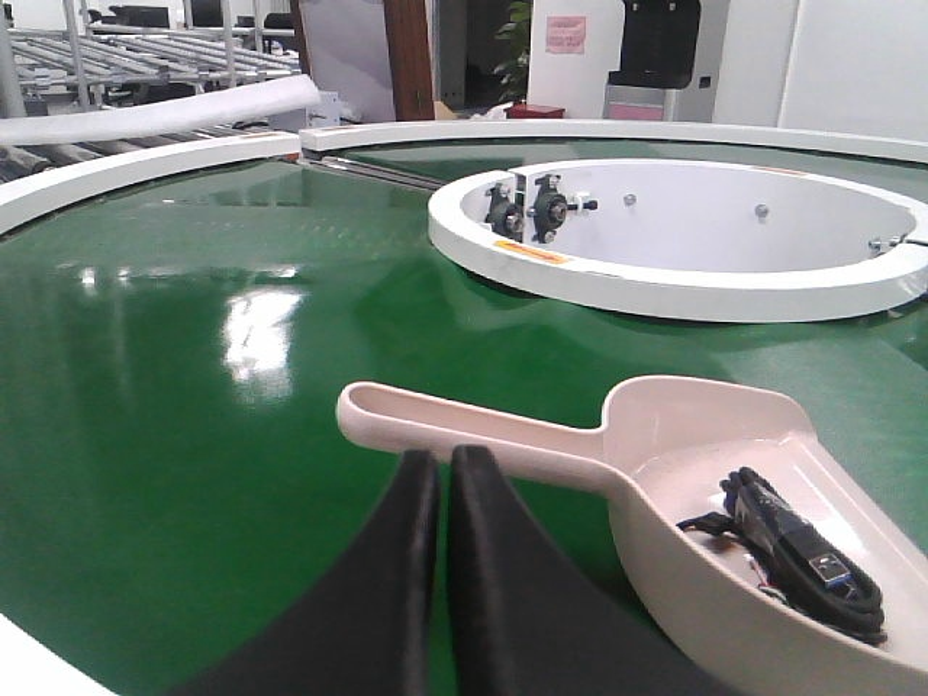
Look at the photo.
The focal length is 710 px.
What's the approach distance from the fingertips to the dustpan at (667, 544)?
A. 4.8 in
B. 3.2 in
A
Should the jaws be shifted right to match up with the dustpan at (667, 544)?
A. Yes
B. No
A
